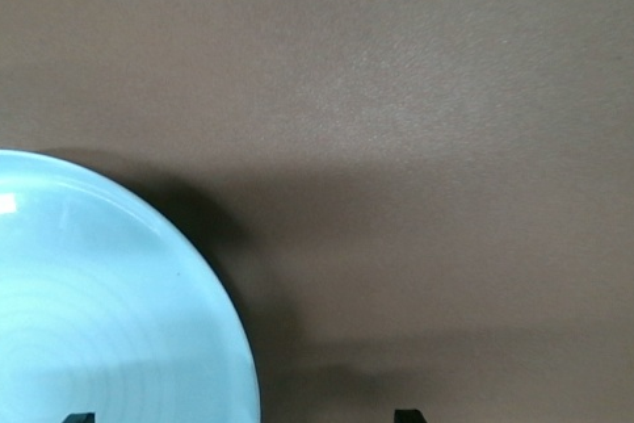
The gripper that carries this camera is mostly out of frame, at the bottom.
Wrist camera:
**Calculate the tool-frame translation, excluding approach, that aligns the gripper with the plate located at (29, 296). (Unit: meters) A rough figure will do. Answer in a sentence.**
It's 0.09 meters to the left and 0.03 meters up in the gripper's frame.

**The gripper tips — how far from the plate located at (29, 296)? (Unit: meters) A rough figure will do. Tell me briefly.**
My estimate: 0.10 meters.

